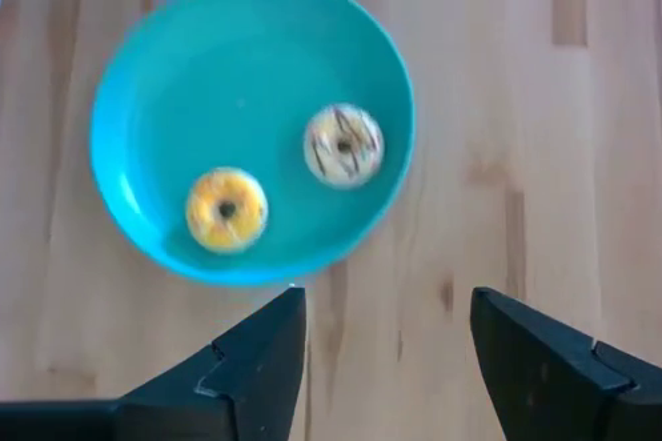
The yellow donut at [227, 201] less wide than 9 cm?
Yes.

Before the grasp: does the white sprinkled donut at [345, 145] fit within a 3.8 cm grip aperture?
No.

